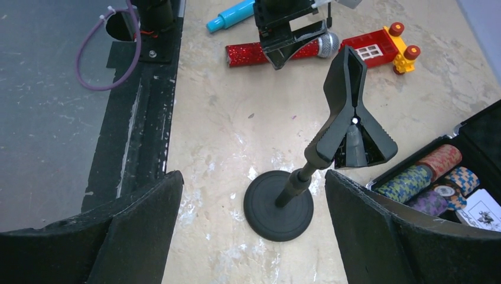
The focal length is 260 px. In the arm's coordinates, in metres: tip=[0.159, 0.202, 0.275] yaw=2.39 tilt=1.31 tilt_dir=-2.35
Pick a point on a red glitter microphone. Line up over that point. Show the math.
Red glitter microphone: pixel (246, 54)
Where the gripper would land: (233, 246)
Gap right in the image ≈ 0.009 m
Gap up in the image ≈ 0.336 m
Image right, in the arm's axes = (cos(yaw), sin(yaw)) = (cos(2.39), sin(2.39)) = (-0.731, 0.683)
Image up, in the arm's axes = (-sin(yaw), cos(yaw)) = (-0.683, -0.731)
Move = gap right × image right + gap up × image up = 0.009 × (-0.731, 0.683) + 0.336 × (-0.683, -0.731) = (-0.236, -0.239) m
Goal = tip + move = (0.159, 0.202) + (-0.236, -0.239) = (-0.077, -0.037) m
Length of the move = √((-0.236)² + (-0.239)²) = 0.336 m
Lined up before the move (within 0.02 m)? 0.336 ≥ 0.02, so no
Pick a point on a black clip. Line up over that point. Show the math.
Black clip: pixel (352, 142)
Where the gripper would land: (233, 246)
Gap right in the image ≈ 0.061 m
Gap up in the image ≈ 0.028 m
Image right, in the arm's axes = (cos(yaw), sin(yaw)) = (cos(2.39), sin(2.39)) = (-0.731, 0.683)
Image up, in the arm's axes = (-sin(yaw), cos(yaw)) = (-0.683, -0.731)
Move = gap right × image right + gap up × image up = 0.061 × (-0.731, 0.683) + 0.028 × (-0.683, -0.731) = (-0.064, 0.021) m
Goal = tip + move = (0.159, 0.202) + (-0.064, 0.021) = (0.095, 0.223) m
Length of the move = √((-0.064)² + 0.021²) = 0.067 m
Lined up before the move (within 0.02 m)? 0.067 ≥ 0.02, so no
